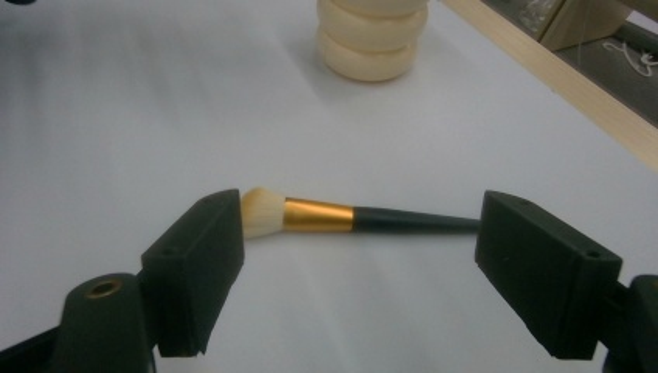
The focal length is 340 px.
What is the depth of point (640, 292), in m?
0.061
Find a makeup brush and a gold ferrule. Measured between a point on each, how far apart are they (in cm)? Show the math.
Makeup brush: pixel (275, 213), depth ≈ 21.8 cm
Gold ferrule: pixel (309, 215), depth ≈ 22.4 cm
Offset across the image ≈ 2.2 cm
Depth offset = 22.4 − 21.8 = 0.6 cm
Straight-line distance = √(offset across the image² + depth offset²) = √(2.2² + 0.6²) = 2.3 cm
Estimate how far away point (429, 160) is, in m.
0.283
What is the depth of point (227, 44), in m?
0.353
